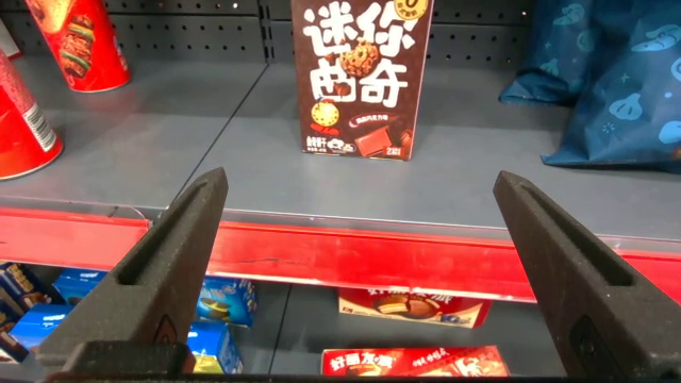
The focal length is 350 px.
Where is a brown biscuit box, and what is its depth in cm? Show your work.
Position in the image: (360, 37)
Edges: (298, 79), (421, 79)
Apparent size = 421 - 298 = 123 px
Actual size ≈ 9.0 cm
Depth = focal length × actual size / apparent size = 350 × 9.0 / 123 = 25.6 cm
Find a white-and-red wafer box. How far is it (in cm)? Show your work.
Position in the image: (476, 361)
Edges: (321, 361), (502, 361)
Apparent size = 502 - 321 = 181 px
Actual size ≈ 25.2 cm
Depth = focal length × actual size / apparent size = 350 × 25.2 / 181 = 48.7 cm
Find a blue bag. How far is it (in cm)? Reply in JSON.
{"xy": [547, 84], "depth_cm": 37.0}
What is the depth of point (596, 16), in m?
0.32
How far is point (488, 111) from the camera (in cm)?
37.2
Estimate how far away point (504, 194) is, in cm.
12.0
